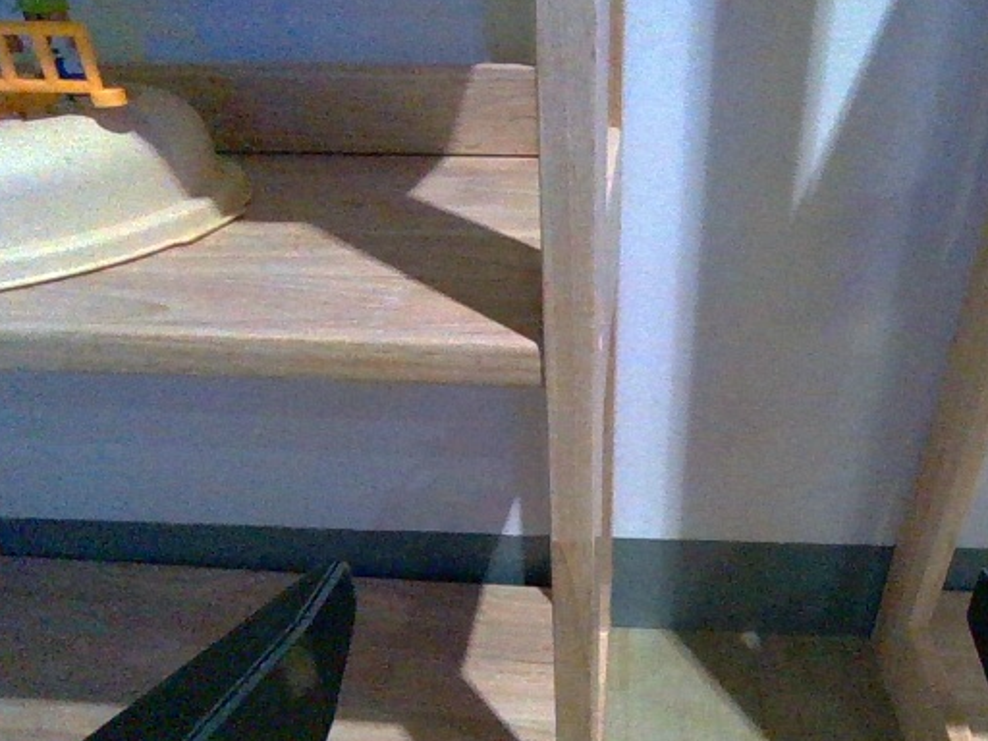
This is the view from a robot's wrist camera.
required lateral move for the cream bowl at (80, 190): left
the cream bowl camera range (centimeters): 30.6
